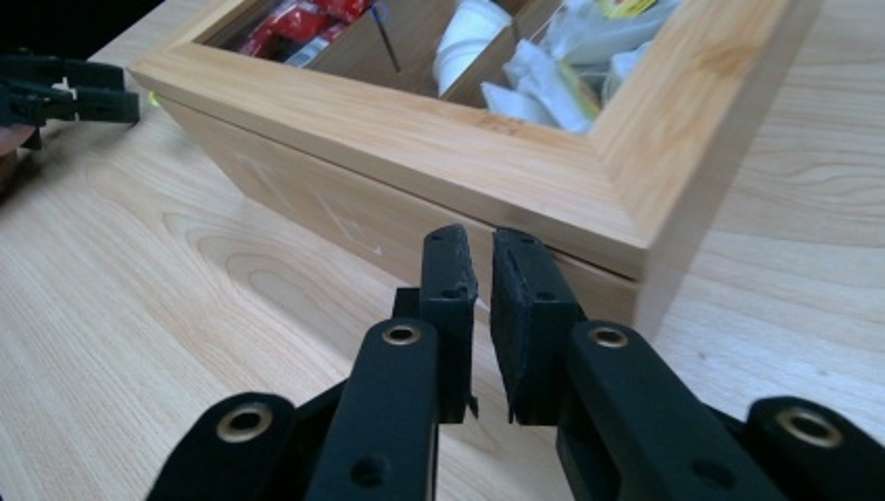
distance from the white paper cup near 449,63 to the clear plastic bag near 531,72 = 71mm
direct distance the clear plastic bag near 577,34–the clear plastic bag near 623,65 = 32mm
